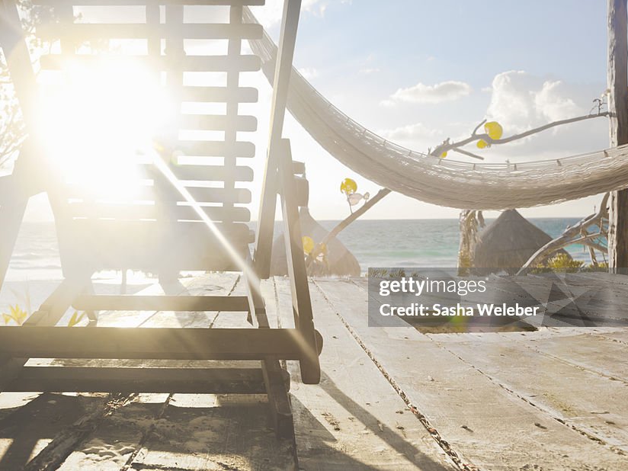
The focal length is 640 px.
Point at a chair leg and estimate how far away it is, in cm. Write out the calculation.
Pixel: (299, 273)
Edges: (283, 142), (313, 382)
Size in pixels = √((313 - 283)² + (382 - 142)²) = 242 px
True size ≈ 45.5 cm
Distance = focal length · true size / size in pixels = 640 · 45.5 / 242 = 120.3 cm
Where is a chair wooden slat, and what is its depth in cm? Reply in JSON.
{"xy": [142, 343], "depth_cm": 114.6}
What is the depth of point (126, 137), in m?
1.506
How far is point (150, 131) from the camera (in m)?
1.489
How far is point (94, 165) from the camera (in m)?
1.463
